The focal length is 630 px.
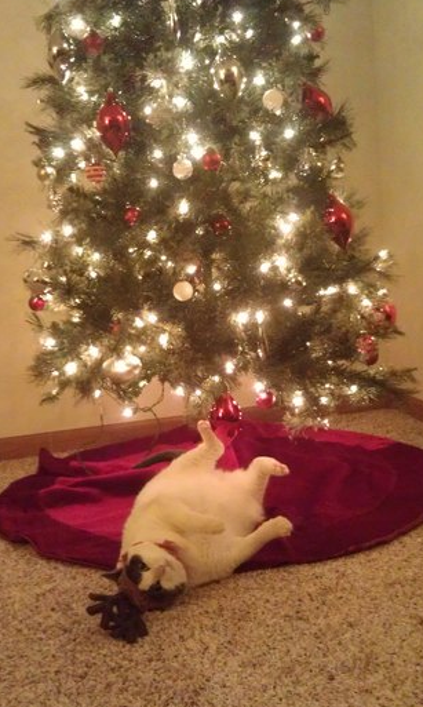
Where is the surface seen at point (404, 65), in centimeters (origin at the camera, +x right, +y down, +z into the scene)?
(63, -94, 207)

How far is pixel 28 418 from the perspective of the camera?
208cm

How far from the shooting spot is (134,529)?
1.16m

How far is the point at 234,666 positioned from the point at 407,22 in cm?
197

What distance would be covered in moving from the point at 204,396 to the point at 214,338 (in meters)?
0.16

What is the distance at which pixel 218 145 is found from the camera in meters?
1.37

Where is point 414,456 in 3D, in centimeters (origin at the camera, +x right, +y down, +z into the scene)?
(55, 28, 169)

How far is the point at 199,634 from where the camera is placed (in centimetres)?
100

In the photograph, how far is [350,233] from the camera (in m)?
1.38

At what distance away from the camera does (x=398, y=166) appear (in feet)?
7.10

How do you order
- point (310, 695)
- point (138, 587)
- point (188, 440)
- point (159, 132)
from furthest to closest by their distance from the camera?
point (188, 440) > point (159, 132) > point (138, 587) > point (310, 695)

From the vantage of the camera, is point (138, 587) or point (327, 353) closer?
point (138, 587)

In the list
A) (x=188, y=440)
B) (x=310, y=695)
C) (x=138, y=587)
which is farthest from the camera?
(x=188, y=440)

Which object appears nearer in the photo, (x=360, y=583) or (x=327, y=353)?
(x=360, y=583)

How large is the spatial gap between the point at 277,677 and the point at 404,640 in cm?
21

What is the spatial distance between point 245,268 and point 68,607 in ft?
2.53

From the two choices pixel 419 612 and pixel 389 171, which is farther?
pixel 389 171

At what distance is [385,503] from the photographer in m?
1.41

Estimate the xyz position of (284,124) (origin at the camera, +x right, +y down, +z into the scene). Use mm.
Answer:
(164, -513, 1415)

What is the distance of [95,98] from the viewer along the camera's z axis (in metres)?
1.41

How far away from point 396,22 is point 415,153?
44cm

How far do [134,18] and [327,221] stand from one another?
593mm

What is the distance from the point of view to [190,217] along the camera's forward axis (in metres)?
1.36
